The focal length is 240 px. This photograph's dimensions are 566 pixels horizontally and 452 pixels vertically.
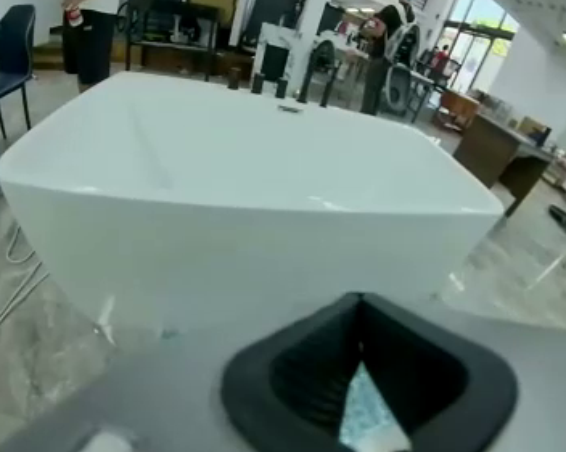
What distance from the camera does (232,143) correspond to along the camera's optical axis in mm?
1077

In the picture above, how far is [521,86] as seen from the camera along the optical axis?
348.3 centimetres

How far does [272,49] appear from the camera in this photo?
2393mm

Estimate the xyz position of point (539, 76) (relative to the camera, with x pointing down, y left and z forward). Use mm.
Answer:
(-3421, -5989, 2980)

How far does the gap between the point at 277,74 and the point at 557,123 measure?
20.722 feet

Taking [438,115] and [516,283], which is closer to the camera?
[516,283]

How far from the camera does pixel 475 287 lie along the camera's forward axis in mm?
1140

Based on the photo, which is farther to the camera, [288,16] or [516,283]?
[288,16]

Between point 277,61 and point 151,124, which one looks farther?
point 277,61

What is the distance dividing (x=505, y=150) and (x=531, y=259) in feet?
3.23

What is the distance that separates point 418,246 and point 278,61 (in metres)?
2.75

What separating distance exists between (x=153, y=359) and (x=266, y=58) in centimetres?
289.9

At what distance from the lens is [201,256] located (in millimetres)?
583

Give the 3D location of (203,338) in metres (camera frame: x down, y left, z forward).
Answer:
(0.382, 0.278, 0.838)

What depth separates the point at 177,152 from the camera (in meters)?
1.08

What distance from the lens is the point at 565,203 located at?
2.60 metres

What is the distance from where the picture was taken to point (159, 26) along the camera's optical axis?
250.6 centimetres

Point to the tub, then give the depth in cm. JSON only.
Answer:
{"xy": [227, 201], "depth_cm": 48.8}
